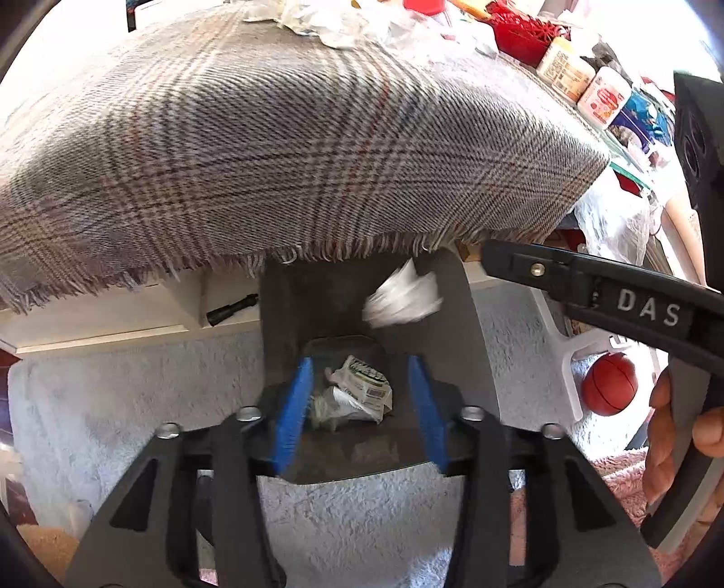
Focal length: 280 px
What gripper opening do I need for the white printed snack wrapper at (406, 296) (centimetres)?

About 5 centimetres

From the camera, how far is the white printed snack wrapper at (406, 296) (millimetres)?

About 242 millimetres

